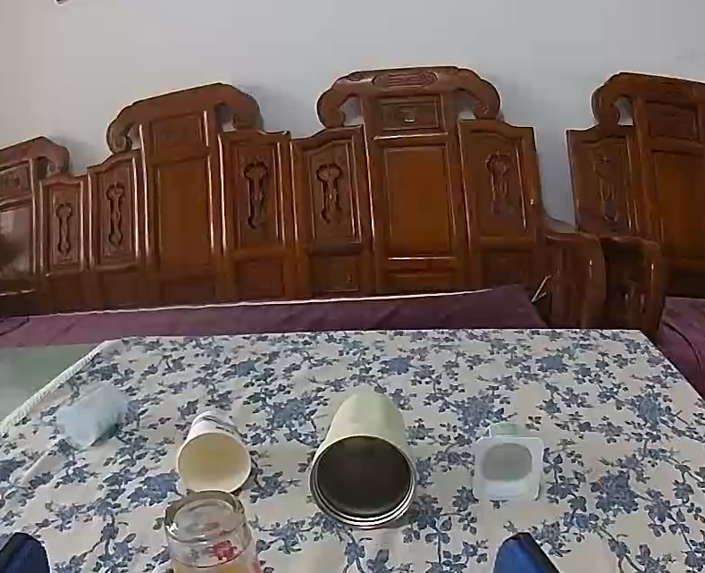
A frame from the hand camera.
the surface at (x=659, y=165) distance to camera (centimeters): 142
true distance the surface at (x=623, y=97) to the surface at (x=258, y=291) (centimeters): 126
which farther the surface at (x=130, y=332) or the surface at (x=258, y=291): surface at (x=258, y=291)
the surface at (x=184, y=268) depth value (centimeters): 165
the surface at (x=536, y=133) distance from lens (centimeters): 153
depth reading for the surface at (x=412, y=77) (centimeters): 153
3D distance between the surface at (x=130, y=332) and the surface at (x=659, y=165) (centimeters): 159
